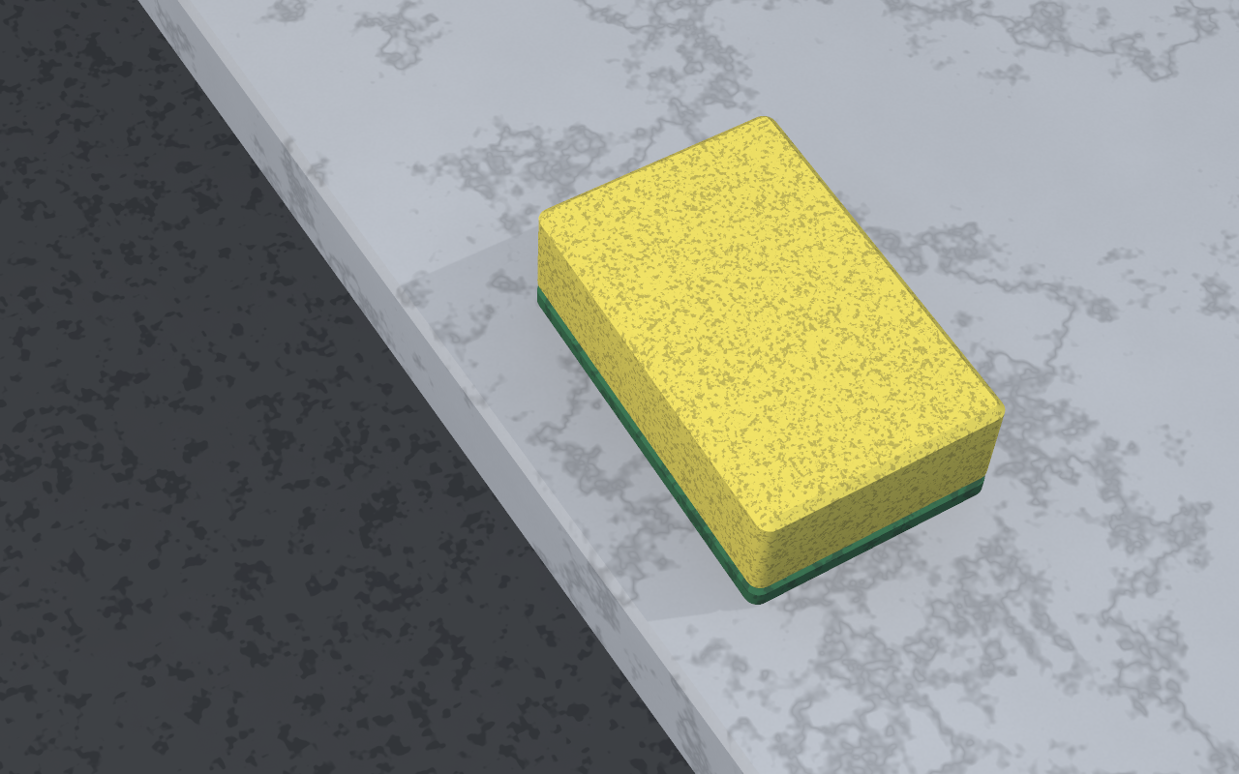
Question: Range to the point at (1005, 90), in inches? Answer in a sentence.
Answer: I'd estimate 23.8 in.

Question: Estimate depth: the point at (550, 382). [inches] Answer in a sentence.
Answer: I'd estimate 21.7 in.

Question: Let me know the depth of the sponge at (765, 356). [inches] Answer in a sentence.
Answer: The camera is 20.4 in from the sponge at (765, 356).

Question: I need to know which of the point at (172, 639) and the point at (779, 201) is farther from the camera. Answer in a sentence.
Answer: My answer is the point at (172, 639).

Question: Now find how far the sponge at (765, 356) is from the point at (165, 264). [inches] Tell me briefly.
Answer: approx 43.3 in

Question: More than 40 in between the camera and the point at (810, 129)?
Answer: No.

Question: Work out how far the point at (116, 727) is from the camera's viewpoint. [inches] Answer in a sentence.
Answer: That's 54.4 in.

